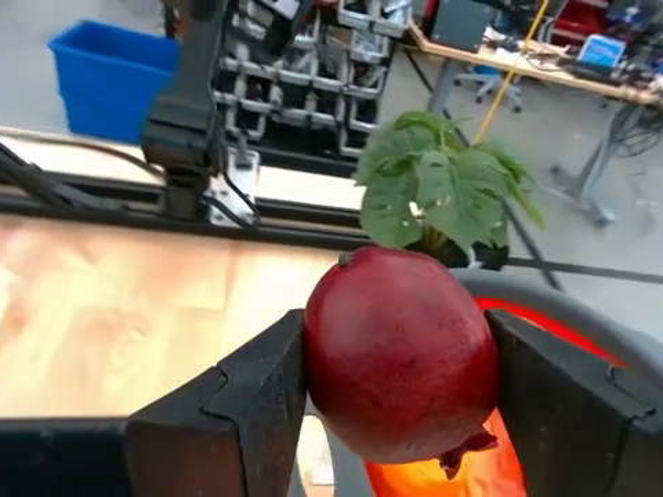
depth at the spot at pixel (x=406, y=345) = 8 cm
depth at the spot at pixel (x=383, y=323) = 9 cm
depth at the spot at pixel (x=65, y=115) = 222 cm
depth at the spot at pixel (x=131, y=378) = 41 cm
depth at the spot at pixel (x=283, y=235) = 58 cm
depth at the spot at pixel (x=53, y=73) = 252 cm
